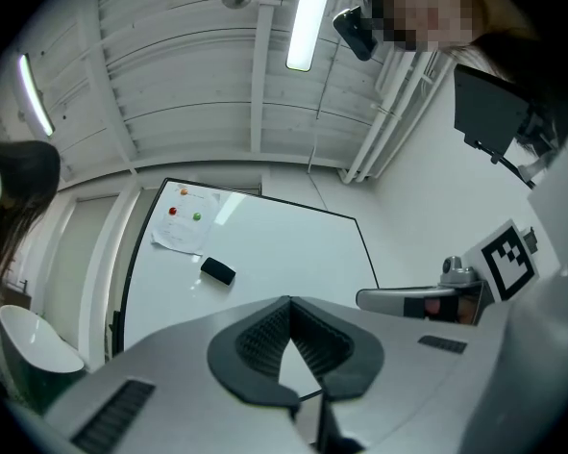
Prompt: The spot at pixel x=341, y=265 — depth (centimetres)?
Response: I'd estimate 72.4 centimetres.

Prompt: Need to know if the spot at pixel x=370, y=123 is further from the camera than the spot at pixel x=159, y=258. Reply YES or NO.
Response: YES

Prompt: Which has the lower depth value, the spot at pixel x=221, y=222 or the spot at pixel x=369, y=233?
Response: That's the spot at pixel x=221, y=222.

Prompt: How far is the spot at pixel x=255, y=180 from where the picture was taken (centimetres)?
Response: Its depth is about 171.4 centimetres.

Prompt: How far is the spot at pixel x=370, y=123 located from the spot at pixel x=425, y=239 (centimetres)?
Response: The distance is about 149.2 centimetres.

